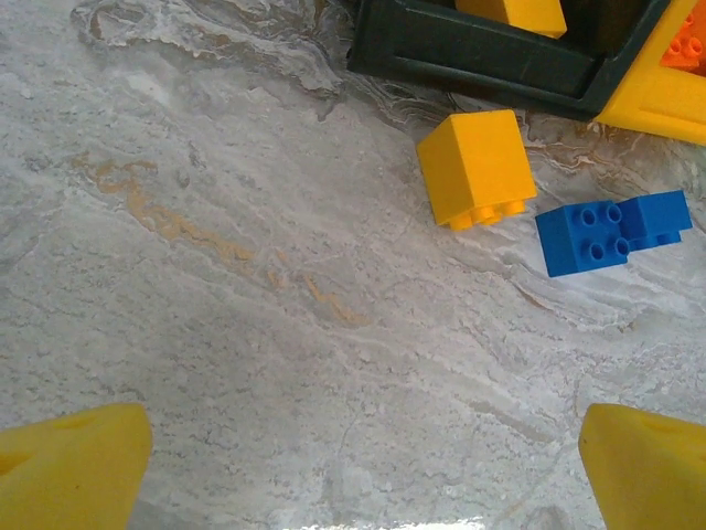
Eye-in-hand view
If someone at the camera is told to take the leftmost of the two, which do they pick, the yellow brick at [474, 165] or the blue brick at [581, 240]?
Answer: the yellow brick
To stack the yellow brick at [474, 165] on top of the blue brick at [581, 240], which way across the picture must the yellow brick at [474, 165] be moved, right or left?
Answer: right
